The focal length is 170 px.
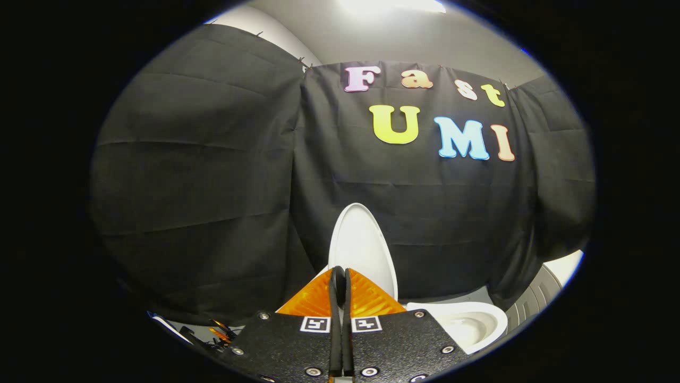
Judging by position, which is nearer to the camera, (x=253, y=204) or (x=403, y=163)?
(x=253, y=204)

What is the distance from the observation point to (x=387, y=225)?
3.223ft

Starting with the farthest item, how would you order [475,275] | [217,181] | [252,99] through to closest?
[475,275]
[252,99]
[217,181]

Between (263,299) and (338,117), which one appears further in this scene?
(338,117)

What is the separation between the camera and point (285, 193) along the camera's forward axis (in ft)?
3.377

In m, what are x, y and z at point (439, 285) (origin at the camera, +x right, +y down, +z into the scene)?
(0.641, 0.685, 0.923)

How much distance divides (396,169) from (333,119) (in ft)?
1.851

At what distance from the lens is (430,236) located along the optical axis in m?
0.928

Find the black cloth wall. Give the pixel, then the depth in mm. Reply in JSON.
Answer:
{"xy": [202, 202], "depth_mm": 552}

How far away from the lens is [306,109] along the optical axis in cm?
109.3

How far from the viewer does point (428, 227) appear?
36.63 inches

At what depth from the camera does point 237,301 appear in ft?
2.032

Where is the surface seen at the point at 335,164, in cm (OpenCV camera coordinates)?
(-6.4, -24.0, 104.1)

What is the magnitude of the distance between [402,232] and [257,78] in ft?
4.590

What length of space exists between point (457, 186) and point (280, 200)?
1.072m

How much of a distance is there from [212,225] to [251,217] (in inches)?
9.19

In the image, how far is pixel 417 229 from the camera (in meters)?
0.945

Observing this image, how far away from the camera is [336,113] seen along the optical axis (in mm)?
1049

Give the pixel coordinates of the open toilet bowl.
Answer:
(467, 322)
